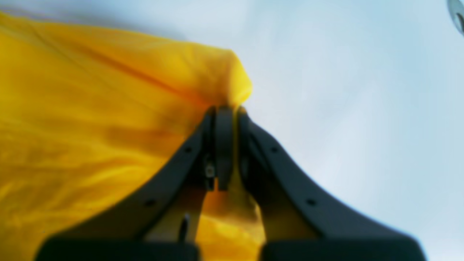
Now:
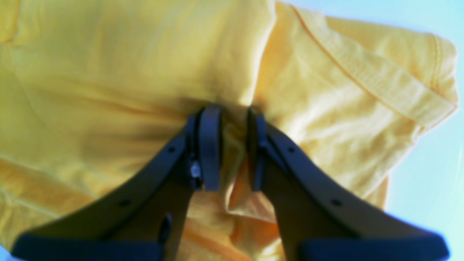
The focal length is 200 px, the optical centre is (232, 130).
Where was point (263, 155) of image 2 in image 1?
on the gripper
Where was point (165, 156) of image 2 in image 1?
on the gripper
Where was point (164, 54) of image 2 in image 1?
out of view
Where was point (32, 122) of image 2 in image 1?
out of view
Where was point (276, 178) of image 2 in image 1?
on the gripper
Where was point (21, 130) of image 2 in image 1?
out of view
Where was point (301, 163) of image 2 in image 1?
on the gripper
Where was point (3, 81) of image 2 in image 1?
out of view
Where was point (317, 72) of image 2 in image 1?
out of view
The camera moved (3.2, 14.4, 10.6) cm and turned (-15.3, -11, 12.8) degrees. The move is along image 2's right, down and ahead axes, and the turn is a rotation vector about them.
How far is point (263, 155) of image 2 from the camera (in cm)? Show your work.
Same point in image 1: it moves with the camera, so can't triangulate
Estimated depth: about 8.8 cm
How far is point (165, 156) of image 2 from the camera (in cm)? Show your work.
Same point in image 1: it moves with the camera, so can't triangulate
Estimated depth: about 7.9 cm
